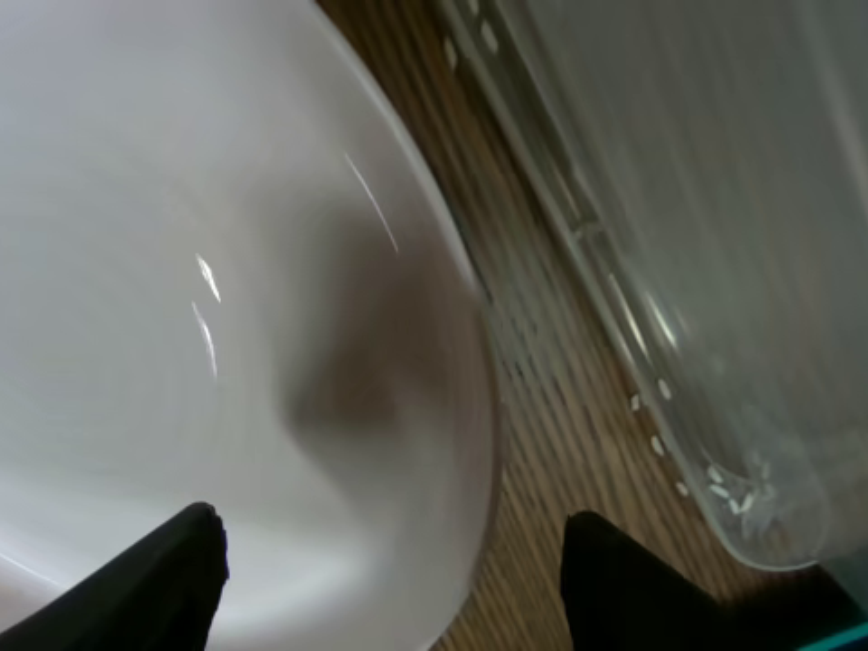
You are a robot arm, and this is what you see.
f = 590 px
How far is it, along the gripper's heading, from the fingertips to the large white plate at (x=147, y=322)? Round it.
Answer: 7 cm
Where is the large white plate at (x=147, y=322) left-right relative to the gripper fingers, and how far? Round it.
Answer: 6 cm left
